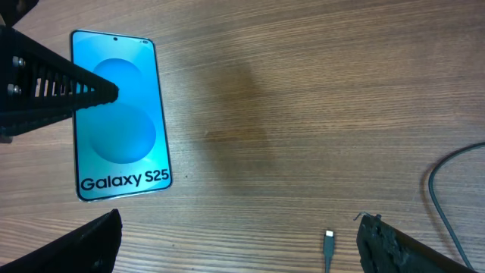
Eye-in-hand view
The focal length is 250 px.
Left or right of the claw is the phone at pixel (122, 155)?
Left

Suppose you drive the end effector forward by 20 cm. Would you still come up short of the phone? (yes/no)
No

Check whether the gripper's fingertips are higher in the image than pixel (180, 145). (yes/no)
No

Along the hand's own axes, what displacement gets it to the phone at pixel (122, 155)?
Left by 9.4 cm; down by 2.5 cm; forward by 9.9 cm

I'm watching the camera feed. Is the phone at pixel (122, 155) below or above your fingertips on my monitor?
Above

